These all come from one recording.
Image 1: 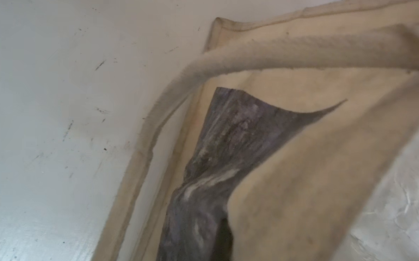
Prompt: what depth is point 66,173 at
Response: 10.0 in

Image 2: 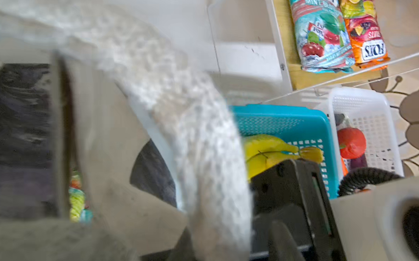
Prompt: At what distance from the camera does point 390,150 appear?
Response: 22.1 in

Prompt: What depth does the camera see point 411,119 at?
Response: 22.2 in

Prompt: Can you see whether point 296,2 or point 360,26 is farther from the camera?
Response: point 360,26

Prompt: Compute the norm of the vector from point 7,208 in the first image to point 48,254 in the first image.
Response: 2.2 in

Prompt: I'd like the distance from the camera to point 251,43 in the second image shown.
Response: 19.8 in

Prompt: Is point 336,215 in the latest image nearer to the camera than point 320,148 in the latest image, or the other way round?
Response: point 336,215 in the latest image

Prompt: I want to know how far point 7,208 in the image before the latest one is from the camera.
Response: 9.4 in

